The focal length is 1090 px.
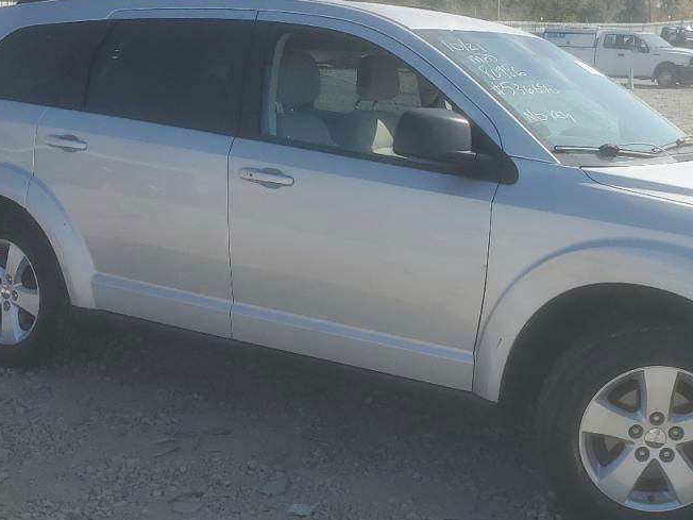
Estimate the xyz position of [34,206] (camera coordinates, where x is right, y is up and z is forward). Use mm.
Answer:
(-1474, 249, 5369)

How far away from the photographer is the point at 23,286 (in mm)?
5586

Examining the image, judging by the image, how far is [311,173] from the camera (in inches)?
178

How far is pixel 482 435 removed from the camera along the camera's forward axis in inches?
195

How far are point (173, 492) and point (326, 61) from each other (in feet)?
6.26

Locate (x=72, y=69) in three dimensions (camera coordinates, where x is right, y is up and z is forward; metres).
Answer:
(-1.31, 0.91, 5.46)

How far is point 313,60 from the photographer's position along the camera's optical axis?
478 cm

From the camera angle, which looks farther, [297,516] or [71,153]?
[71,153]

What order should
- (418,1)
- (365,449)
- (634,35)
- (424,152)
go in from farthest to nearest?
(418,1)
(634,35)
(365,449)
(424,152)

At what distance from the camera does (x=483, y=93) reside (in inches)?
168

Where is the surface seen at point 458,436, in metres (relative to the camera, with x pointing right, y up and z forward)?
(0.51, -0.80, 4.93)

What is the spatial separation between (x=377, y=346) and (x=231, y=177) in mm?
986

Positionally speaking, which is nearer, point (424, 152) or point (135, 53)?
point (424, 152)

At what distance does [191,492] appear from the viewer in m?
4.37

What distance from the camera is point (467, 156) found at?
4.05 m

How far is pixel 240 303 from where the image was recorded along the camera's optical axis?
15.6 feet

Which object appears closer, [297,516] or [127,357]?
[297,516]

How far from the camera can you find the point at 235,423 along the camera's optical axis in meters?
5.07

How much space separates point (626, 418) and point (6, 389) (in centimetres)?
312

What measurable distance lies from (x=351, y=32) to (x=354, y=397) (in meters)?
1.77

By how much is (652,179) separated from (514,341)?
80cm

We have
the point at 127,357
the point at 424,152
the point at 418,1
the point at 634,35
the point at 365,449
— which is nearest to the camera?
the point at 424,152

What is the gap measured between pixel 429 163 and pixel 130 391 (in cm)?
211
